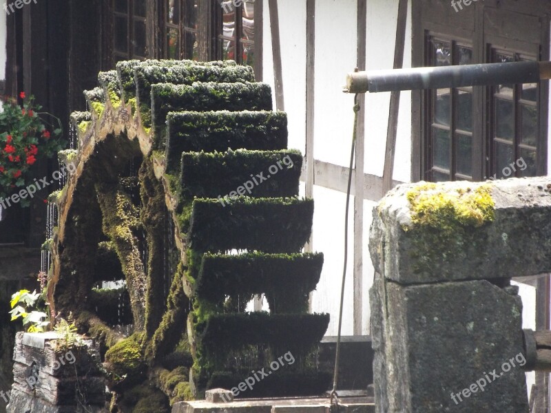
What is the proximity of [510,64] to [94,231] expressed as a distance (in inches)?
287

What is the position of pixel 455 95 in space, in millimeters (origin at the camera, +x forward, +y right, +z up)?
(11562, 1039, 641)

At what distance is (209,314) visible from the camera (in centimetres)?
968

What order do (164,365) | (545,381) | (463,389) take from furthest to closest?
1. (164,365)
2. (545,381)
3. (463,389)

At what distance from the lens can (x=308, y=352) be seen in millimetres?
10070

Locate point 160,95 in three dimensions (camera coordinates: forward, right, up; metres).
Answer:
(10.50, -0.60, 0.58)

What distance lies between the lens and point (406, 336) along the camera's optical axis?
17.5ft

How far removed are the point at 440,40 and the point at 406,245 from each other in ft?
21.3

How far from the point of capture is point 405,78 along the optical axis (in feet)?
19.9

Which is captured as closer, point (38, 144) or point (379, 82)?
point (379, 82)

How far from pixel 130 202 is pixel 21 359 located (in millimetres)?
1764

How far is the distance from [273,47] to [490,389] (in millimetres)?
8578

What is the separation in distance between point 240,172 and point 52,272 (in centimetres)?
371

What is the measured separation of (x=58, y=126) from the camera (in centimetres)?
2039

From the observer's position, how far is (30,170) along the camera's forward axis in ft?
65.2

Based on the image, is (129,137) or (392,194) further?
(129,137)

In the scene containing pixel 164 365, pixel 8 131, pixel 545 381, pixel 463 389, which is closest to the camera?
pixel 463 389

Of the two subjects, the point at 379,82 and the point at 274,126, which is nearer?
the point at 379,82

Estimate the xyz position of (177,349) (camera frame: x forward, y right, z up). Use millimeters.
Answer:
(12172, -596, -868)

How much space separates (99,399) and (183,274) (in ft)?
4.15

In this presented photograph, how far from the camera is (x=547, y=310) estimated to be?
9.66 meters

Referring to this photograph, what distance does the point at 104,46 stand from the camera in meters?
20.4

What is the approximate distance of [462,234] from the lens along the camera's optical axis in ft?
17.6
